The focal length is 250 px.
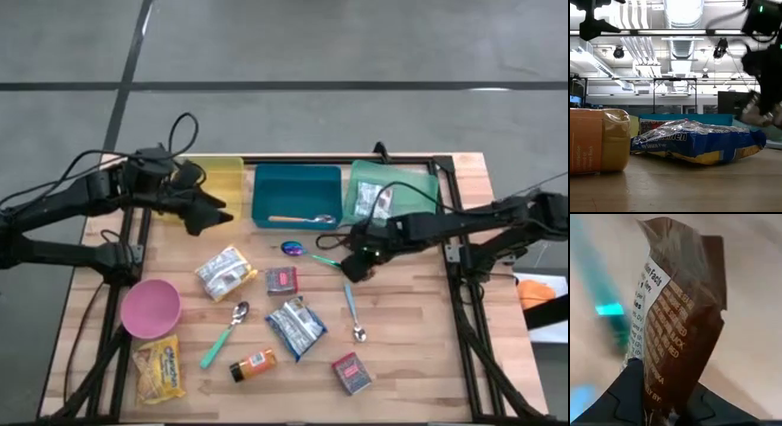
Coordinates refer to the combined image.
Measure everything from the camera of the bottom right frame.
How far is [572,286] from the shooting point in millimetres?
169

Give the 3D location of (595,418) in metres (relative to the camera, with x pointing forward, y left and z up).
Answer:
(0.057, 0.019, -0.024)

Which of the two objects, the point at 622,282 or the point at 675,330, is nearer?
the point at 675,330

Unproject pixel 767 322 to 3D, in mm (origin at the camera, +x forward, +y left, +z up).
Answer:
(167, -55, -2)

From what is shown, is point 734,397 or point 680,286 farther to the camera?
point 734,397

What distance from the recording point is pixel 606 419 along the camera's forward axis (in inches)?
2.26

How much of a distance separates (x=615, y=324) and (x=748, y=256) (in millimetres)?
95

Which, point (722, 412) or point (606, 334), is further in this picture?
point (606, 334)

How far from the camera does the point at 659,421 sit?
78mm

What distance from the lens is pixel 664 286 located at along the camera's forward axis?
85 millimetres

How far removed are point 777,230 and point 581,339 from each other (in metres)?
0.14

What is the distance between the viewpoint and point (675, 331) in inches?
2.88

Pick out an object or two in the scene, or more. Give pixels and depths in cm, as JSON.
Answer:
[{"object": "brown snack packet", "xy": [681, 309], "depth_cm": 7.3}]

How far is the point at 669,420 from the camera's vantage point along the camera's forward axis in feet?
0.25

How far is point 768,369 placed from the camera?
166mm

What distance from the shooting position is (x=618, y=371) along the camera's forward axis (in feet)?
0.55

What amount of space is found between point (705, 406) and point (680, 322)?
0.94 inches

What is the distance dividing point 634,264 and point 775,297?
9.1cm
